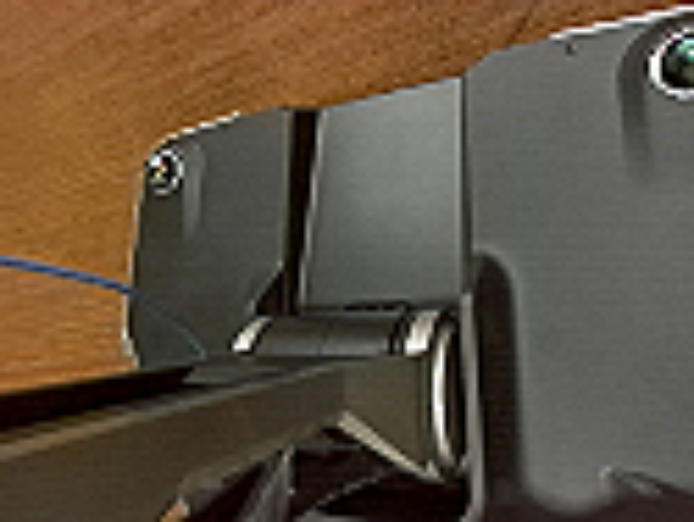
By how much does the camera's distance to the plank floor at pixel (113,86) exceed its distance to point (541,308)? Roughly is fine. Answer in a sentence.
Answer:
The plank floor at pixel (113,86) is 27 inches farther back.
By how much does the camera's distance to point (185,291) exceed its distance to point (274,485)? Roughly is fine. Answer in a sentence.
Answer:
Point (185,291) is 17 inches farther back.
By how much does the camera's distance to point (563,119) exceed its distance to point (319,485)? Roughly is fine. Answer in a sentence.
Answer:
Point (563,119) is 4 inches farther back.
